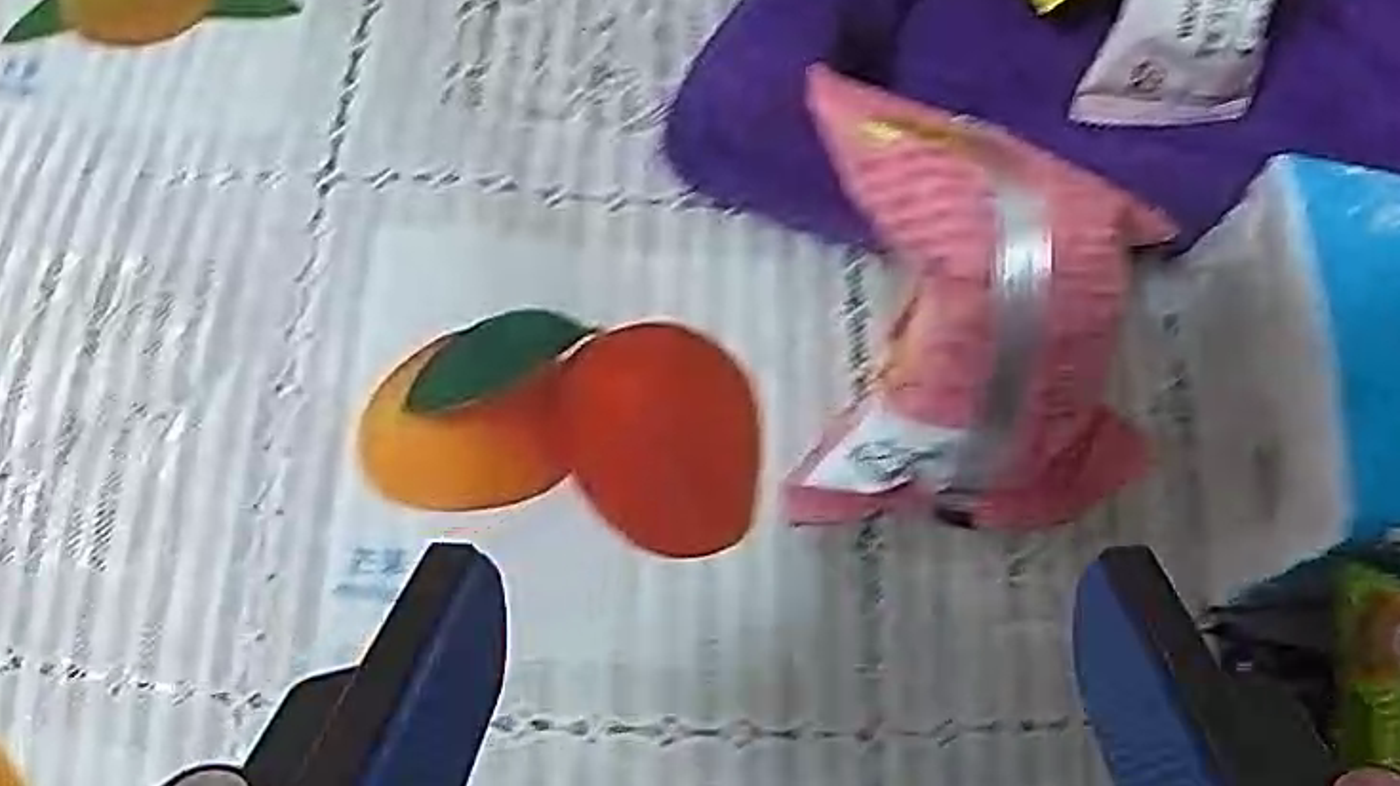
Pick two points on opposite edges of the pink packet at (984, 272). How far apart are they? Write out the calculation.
Physical span ≈ 7.8 cm
Opposite edges: (971, 523), (992, 128)
Span in the image = √((992 − 971)² + (523 − 128)²) = 396 px
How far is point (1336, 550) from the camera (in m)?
0.20
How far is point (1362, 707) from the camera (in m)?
0.19
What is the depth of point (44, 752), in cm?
17.9
